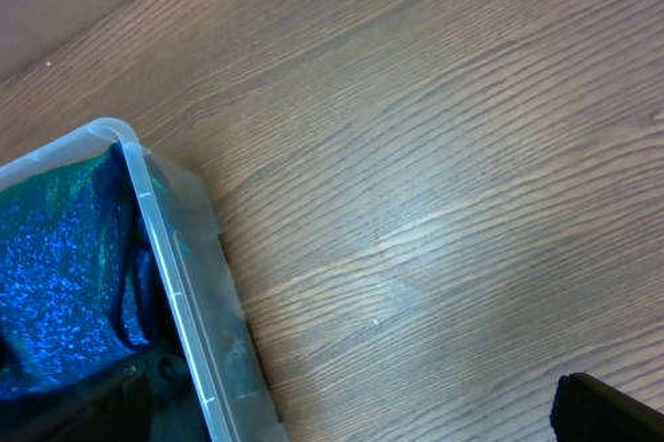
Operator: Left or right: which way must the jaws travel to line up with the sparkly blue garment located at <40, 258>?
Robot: left
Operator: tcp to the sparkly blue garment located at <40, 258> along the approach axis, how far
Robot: about 22.2cm
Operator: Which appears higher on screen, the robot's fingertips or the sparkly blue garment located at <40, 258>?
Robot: the sparkly blue garment located at <40, 258>
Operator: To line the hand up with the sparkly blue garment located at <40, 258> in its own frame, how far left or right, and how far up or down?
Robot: 24.4cm left, 8.3cm down
